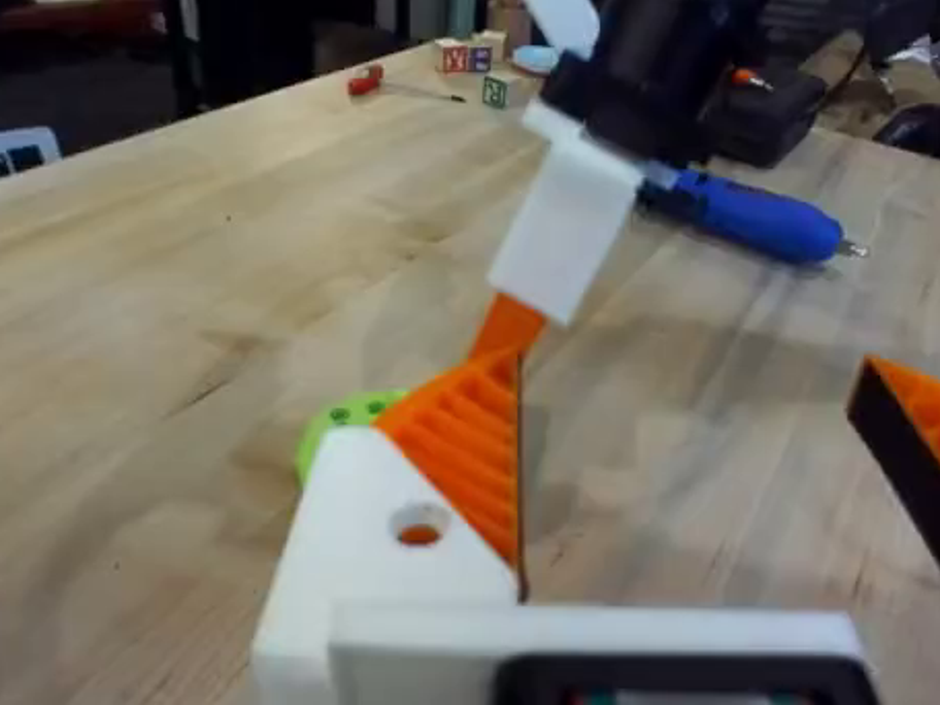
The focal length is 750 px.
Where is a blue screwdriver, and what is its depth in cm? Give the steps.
Position in the image: (776, 223)
Endpoints: (747, 244), (764, 193)
Span in pixels = √((764 - 747)² + (244 - 193)²) = 54 px
Physical span ≈ 4.2 cm
Distance = focal length · physical span / span in pixels = 750 · 4.2 / 54 = 58.3 cm
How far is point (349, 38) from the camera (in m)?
2.236
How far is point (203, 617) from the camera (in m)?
0.309
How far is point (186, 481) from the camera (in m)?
0.365
